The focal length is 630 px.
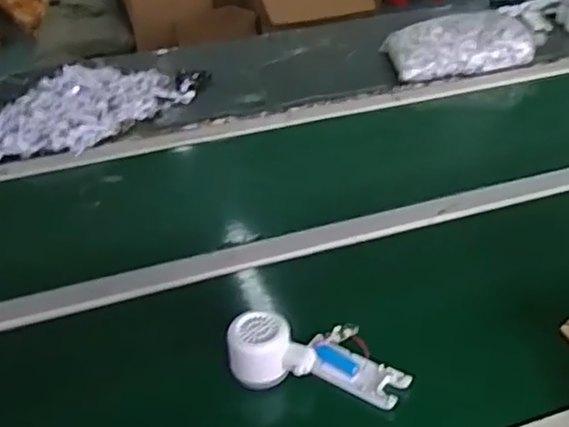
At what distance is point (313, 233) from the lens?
31.88 inches

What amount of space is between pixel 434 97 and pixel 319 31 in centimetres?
34.2

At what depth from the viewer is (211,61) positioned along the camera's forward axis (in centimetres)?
132.6

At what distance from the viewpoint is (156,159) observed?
3.447 ft

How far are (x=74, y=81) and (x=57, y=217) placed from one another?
259mm

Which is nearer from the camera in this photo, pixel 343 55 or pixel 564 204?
pixel 564 204

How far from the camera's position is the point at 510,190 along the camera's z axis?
853 millimetres

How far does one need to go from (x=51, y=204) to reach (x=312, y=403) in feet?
1.848

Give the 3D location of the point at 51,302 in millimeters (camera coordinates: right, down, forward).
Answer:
(-280, 107, 754)

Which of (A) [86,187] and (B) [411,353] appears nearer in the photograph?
(B) [411,353]

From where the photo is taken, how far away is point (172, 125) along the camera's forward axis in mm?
1123

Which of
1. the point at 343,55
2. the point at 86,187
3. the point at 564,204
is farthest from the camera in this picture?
the point at 343,55

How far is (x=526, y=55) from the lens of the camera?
119.3 cm

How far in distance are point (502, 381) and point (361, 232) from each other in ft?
0.874

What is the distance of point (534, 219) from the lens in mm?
832

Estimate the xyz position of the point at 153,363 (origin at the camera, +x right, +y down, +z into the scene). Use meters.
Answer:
(-0.165, 0.189, 0.793)

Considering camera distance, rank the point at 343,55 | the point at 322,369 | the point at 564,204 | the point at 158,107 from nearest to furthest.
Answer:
the point at 322,369
the point at 564,204
the point at 158,107
the point at 343,55

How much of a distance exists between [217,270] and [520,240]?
1.316 feet

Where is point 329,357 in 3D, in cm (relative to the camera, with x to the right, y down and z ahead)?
(4.3, 13.9, 60.7)

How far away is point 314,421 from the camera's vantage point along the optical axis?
2.071ft

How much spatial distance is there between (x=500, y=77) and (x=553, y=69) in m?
0.133

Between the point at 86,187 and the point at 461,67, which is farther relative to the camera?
the point at 461,67

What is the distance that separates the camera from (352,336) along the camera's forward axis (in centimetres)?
61.7
